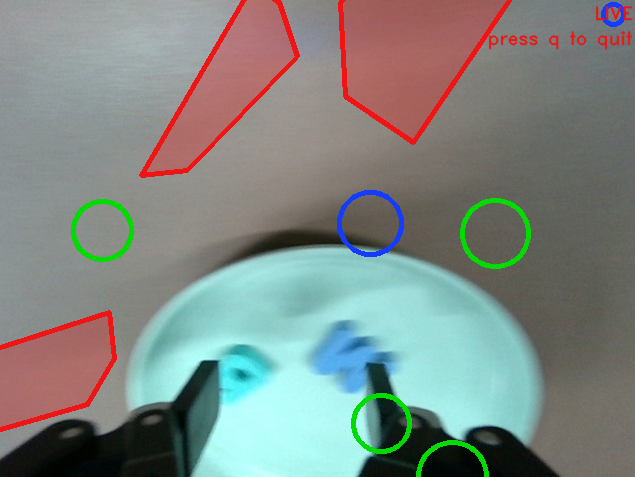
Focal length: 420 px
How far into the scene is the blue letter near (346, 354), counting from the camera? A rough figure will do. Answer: Around 8 inches.
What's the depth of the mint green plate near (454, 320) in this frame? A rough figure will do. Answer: Around 8 inches.
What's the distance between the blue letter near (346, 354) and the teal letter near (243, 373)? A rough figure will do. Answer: Around 2 inches.
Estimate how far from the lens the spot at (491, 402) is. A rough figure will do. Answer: Around 8 inches.
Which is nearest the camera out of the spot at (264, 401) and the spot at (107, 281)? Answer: The spot at (107, 281).
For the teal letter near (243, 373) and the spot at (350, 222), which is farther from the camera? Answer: The teal letter near (243, 373).
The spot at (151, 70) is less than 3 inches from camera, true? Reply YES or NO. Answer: NO.
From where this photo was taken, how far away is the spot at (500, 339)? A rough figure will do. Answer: Around 7 inches.
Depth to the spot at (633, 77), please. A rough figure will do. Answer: Around 6 inches.
